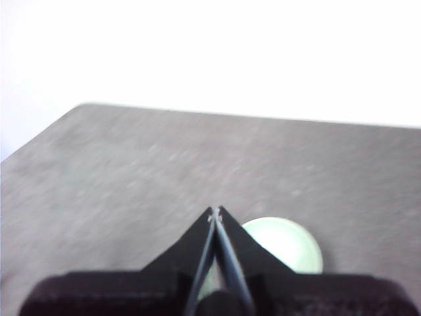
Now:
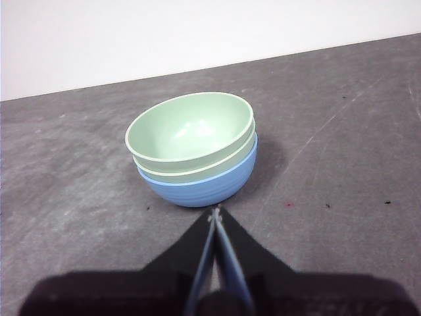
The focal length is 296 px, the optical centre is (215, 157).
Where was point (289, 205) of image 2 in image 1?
out of view
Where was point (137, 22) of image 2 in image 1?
[226, 72]
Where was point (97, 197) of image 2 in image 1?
hidden
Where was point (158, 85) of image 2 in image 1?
[234, 131]
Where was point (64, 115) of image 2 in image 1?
[153, 147]
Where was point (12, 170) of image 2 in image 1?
[120, 209]
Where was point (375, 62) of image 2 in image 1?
out of view
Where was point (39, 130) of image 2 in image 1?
[135, 162]
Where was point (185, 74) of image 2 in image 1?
[259, 121]
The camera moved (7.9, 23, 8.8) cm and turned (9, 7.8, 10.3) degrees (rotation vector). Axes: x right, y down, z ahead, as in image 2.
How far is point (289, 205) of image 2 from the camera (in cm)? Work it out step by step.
Same point in image 1: out of view, so can't triangulate
Depth: about 30.2 cm
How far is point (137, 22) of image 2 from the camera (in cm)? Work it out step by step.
Same point in image 1: (226, 72)
Lens distortion: small
Corrected for the turn = (226, 72) rotated by (-9, -7.8, -10.3) degrees = (175, 123)
Disparity in y = 123 - 22 = 101 px
Pixels from centre = 123 - 157 = -34 px
Depth = (focal length * move down - pixels from centre * move ahead) / disparity = (296 * 23 - (-34) * 8.8) / 101 = (6808 - (-299.2)) / 101 = 7107.2 / 101 = 70.4 cm
